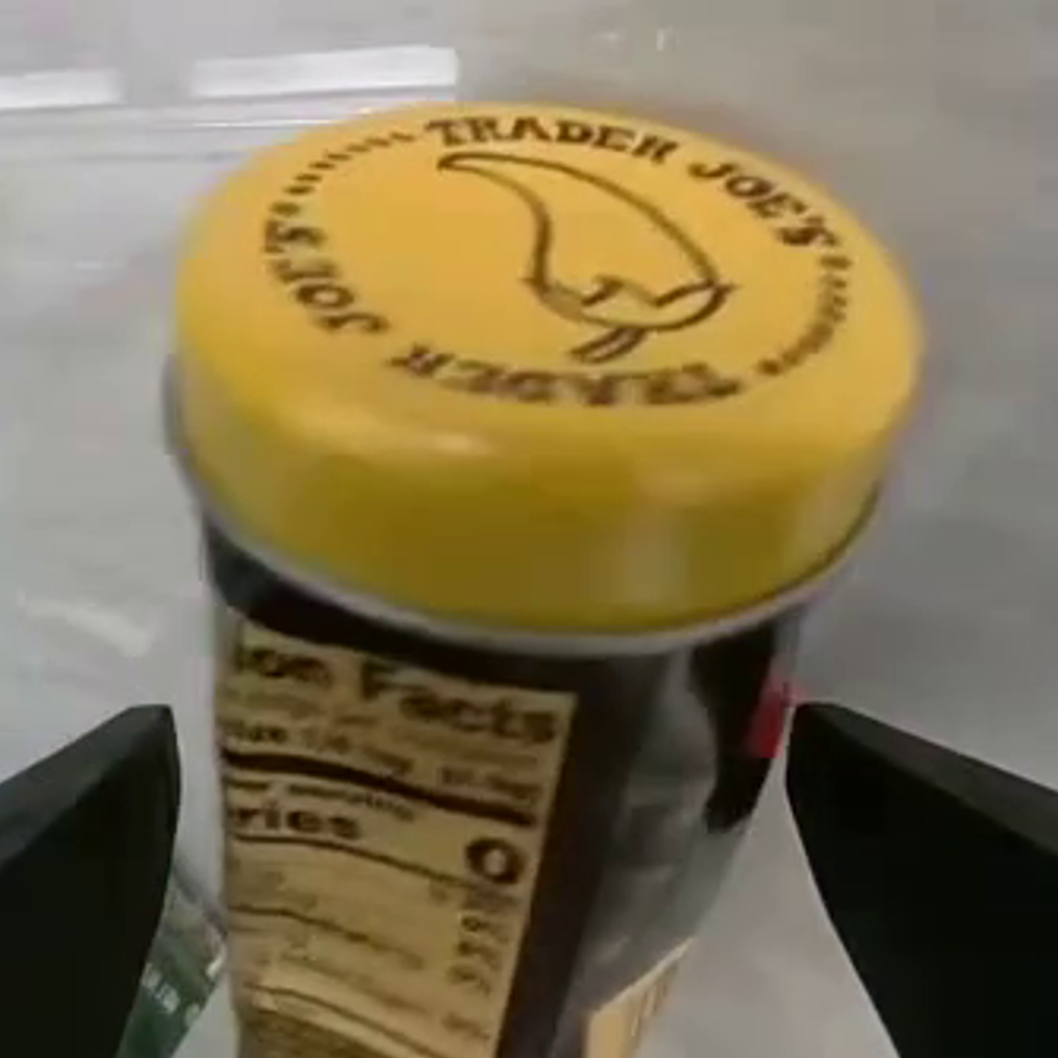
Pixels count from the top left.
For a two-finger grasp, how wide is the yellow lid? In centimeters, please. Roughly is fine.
5 cm.
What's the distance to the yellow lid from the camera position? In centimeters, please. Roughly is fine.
6 cm.
